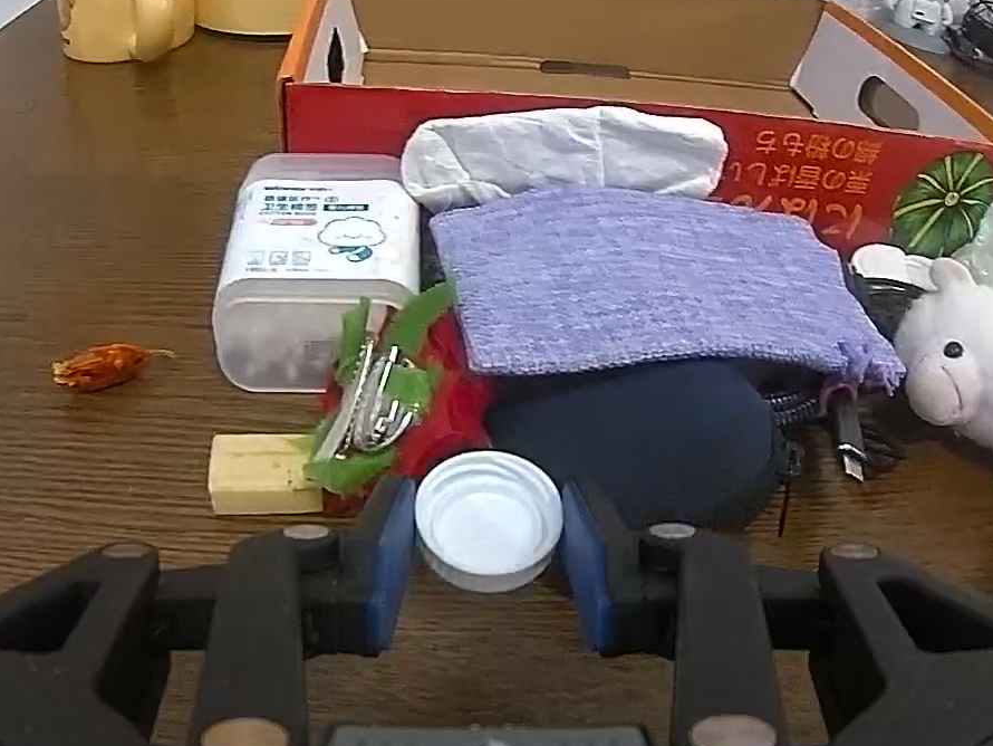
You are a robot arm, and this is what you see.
**If the image were rotated by two quarter turns, would the yellow eraser block near 259,476 sit on the left or right?
A) left B) right**
B

**If a cloth is pulled across the picture starting from the left edge, which gets covered first: the yellow eraser block near 259,476 or the orange wrapper?
A) the orange wrapper B) the yellow eraser block**
A

**Leave the rightmost of the two items and take the other. Which one gets taken, the orange wrapper or the white round cap near 490,520?
A) the white round cap B) the orange wrapper**
B

